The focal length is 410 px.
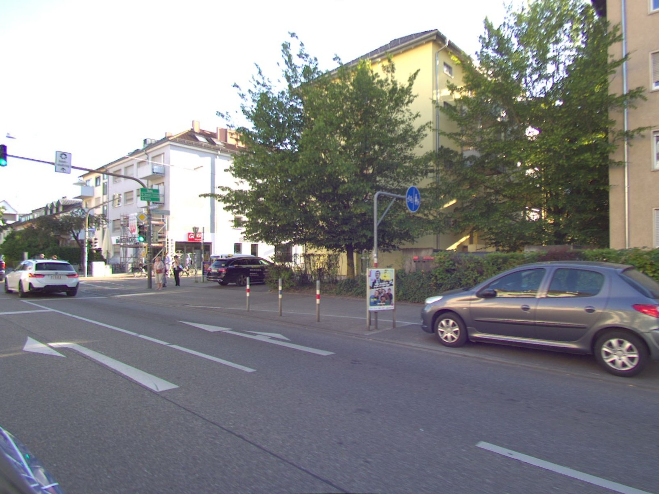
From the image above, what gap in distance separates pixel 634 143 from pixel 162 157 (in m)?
38.5

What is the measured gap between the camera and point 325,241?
15705 mm

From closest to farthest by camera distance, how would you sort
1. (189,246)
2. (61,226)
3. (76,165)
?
(76,165), (61,226), (189,246)

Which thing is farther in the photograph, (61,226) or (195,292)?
(61,226)

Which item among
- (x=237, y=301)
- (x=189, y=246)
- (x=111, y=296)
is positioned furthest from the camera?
(x=189, y=246)

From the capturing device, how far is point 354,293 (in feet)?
46.2

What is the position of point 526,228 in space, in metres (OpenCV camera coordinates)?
(7.32, -0.66, 15.02)

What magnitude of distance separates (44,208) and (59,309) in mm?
75639

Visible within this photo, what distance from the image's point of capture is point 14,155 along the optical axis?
17.1m

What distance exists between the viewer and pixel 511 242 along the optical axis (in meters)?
16.5

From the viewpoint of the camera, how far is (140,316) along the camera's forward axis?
1047 centimetres

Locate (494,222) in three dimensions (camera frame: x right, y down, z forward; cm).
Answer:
(648, -91, 1587)

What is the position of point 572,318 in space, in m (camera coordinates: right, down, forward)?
(3.30, 0.94, 5.48)

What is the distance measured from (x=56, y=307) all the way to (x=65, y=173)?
26.0ft

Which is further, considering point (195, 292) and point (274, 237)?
point (195, 292)

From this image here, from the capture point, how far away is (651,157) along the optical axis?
1417cm

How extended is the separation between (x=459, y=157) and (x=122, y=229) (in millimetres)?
39563

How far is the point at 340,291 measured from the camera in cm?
1445

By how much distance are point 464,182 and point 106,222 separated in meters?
36.8

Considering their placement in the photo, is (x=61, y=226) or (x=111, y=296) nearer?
(x=111, y=296)

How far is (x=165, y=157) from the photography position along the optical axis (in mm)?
40061

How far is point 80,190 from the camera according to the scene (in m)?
53.2

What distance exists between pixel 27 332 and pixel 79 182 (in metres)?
54.1
